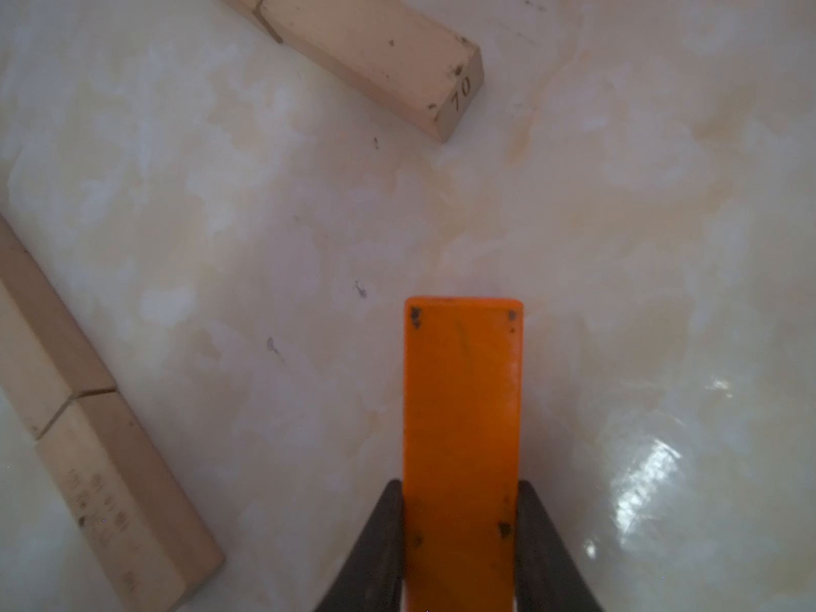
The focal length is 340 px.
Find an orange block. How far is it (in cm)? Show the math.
Location: (461, 332)
Opposite edges: (404, 454), (518, 456)
Size in the image = sqrt((518 - 404)^2 + (456 - 454)^2) = 114 px
Actual size: about 2.7 cm
Distance from the camera = focal length * actual size / size in the image = 340 * 2.7 / 114 = 8.1 cm
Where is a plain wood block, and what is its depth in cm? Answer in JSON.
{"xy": [159, 553], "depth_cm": 11.1}
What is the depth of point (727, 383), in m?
0.097
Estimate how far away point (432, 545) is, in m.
0.083
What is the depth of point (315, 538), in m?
0.117
